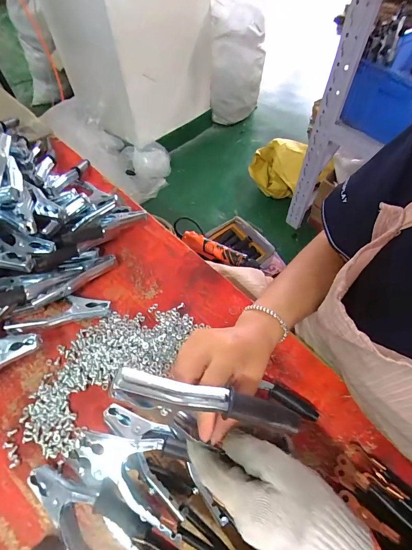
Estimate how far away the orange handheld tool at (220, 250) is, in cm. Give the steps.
Opposite edges: (183, 234), (258, 268)
True size parallel to the image plane: about 22.7 cm
Apparent size = sqrt((258 - 183)^2 + (268 - 234)^2) = 82 px
Focal length: about 290 px
Depth = focal length * true size / apparent size = 290 * 22.7 / 82 = 80.3 cm
